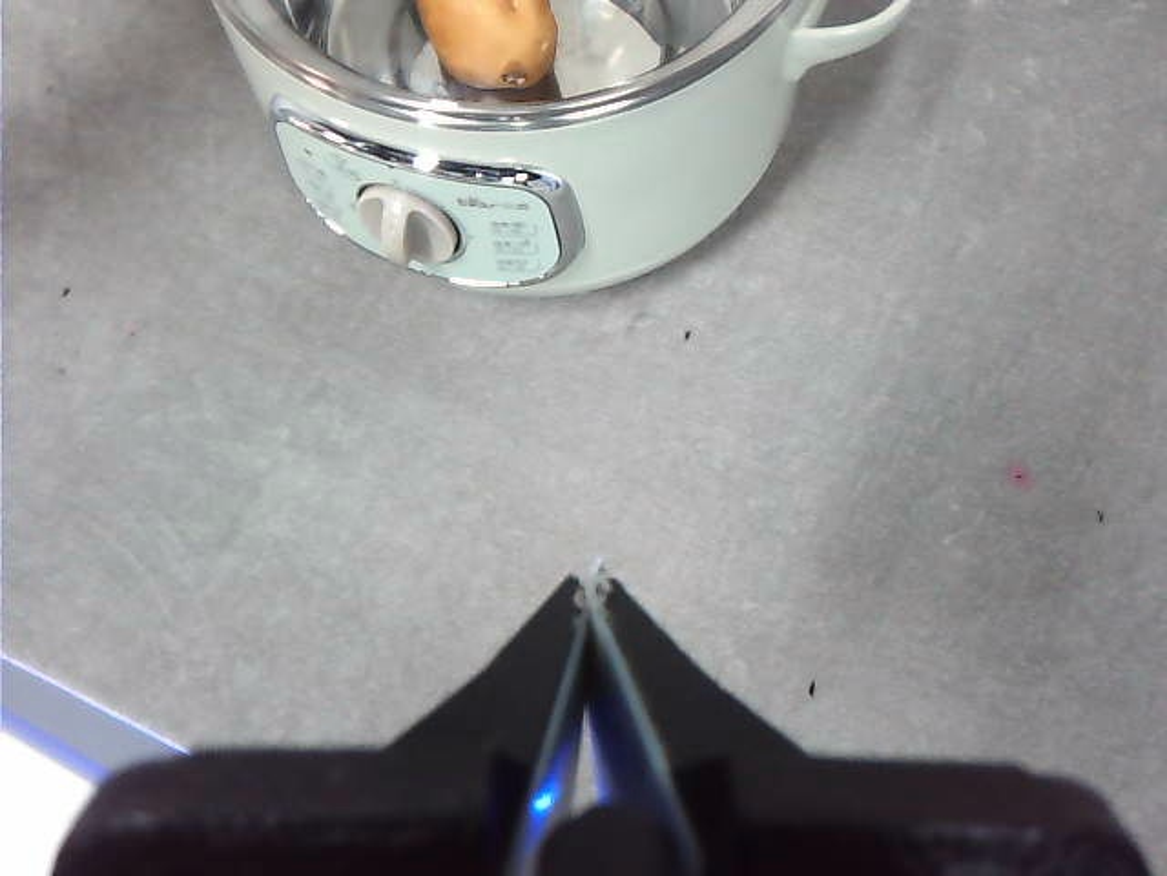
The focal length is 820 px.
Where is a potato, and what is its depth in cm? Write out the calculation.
Pixel: (485, 39)
Edge pixels: (431, 45), (557, 45)
Size in the image = 557 − 431 = 126 px
True size ≈ 5.3 cm
Distance = focal length × true size / size in the image = 820 × 5.3 / 126 = 34.5 cm
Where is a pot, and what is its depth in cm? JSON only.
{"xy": [639, 181], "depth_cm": 30.8}
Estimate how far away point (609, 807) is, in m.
0.077
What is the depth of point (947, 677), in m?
0.341
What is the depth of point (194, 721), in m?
0.340
